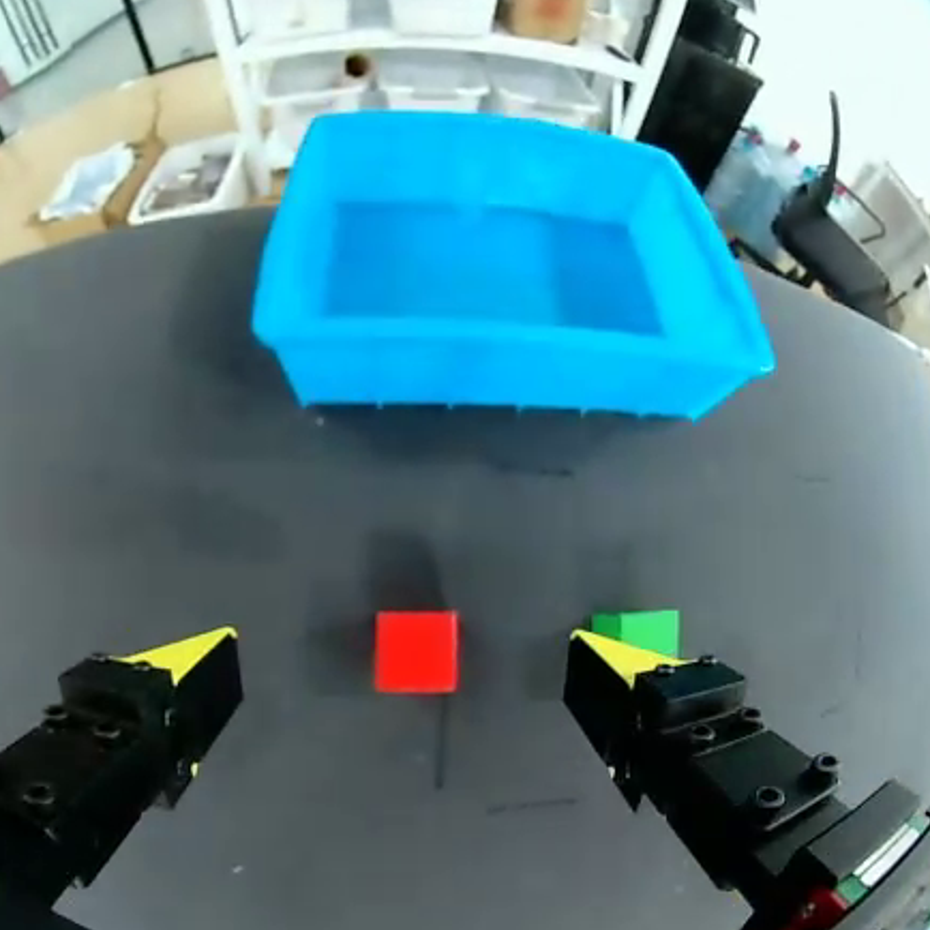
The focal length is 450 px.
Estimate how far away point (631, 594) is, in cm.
19.4
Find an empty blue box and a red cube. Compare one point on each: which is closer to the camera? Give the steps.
Empty blue box: at (500, 268), depth ≈ 24.7 cm
Red cube: at (416, 650), depth ≈ 16.0 cm
Depths: 16.0 < 24.7
Answer: red cube
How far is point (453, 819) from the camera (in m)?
0.161
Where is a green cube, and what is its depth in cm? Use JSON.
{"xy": [639, 628], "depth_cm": 16.1}
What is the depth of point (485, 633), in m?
0.189
